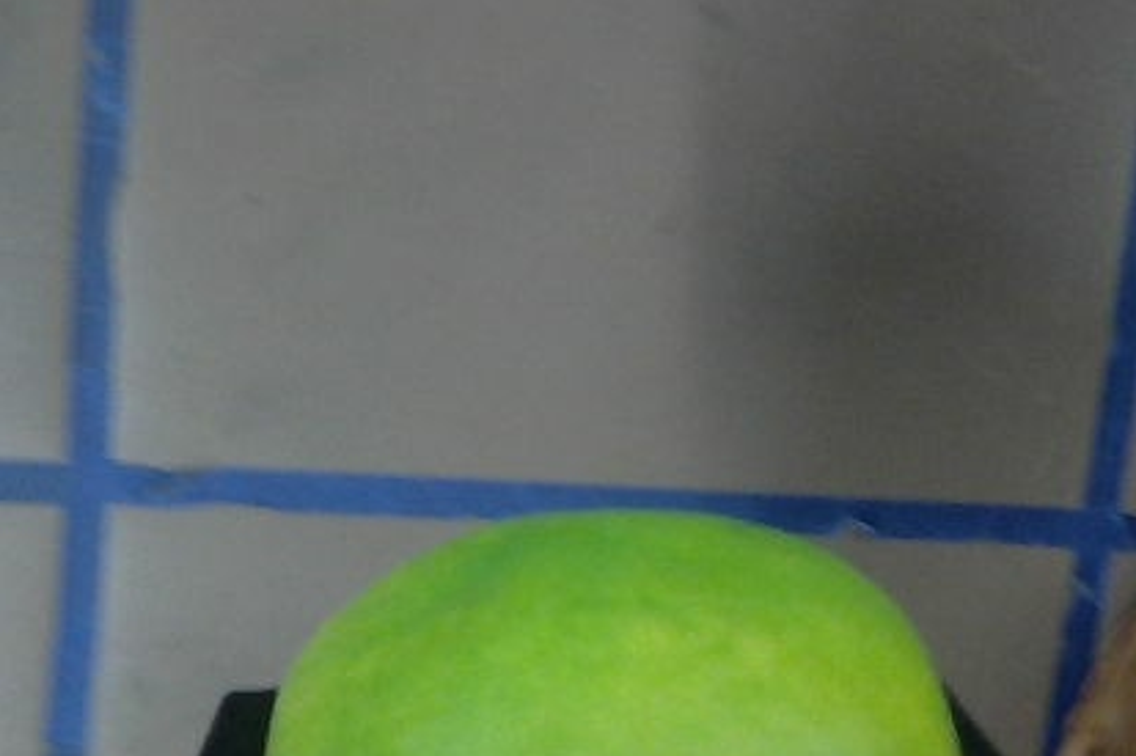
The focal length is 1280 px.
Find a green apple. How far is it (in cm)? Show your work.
Pixel: (584, 727)
Opposite edges: (273, 725), (953, 725)
Size in the image = 953 - 273 = 680 px
Physical size ≈ 7.4 cm
Depth = focal length · physical size / size in the image = 1280 · 7.4 / 680 = 13.9 cm
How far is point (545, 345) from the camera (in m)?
0.289
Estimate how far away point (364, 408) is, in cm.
28.7
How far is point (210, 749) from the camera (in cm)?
13.7
